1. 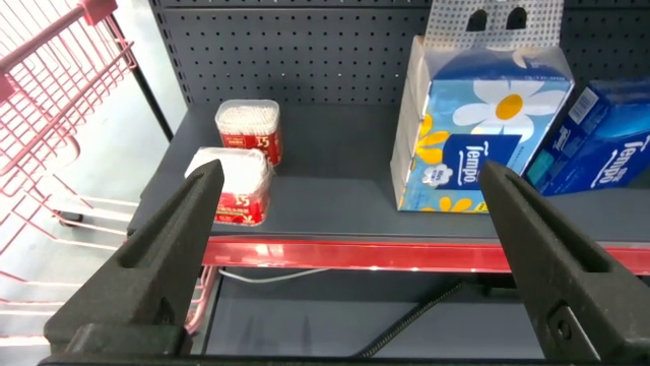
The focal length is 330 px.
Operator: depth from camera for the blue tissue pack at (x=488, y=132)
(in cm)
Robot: 34.1 cm
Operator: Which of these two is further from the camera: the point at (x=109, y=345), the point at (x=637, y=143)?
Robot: The point at (x=637, y=143)
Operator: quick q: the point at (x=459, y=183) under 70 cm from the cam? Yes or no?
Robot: Yes
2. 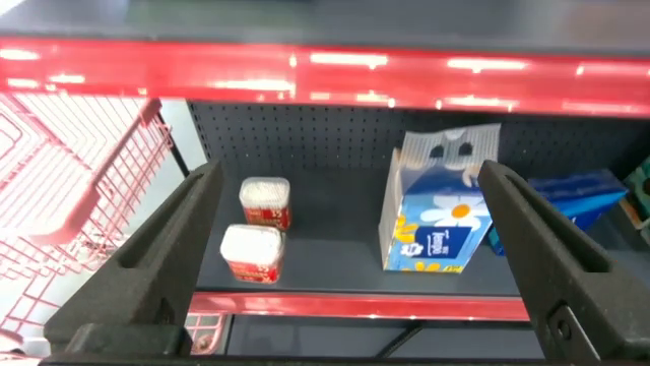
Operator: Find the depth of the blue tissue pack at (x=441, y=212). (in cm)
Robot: 44.3 cm
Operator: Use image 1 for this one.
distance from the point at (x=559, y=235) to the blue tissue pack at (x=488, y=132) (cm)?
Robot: 27.9 cm
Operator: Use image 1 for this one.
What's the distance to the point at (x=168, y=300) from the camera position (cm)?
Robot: 7.9 cm
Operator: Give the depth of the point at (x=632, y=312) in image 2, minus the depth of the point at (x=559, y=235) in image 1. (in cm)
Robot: -2.3 cm
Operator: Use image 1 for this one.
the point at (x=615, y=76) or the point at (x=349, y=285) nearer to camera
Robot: The point at (x=615, y=76)
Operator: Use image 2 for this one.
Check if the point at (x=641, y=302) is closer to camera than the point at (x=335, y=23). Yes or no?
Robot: Yes
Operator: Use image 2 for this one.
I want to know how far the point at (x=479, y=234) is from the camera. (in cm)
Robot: 47.2 cm
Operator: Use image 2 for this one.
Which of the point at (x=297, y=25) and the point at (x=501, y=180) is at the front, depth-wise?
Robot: The point at (x=501, y=180)
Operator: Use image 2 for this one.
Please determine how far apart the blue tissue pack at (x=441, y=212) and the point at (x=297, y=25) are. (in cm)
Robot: 30.2 cm
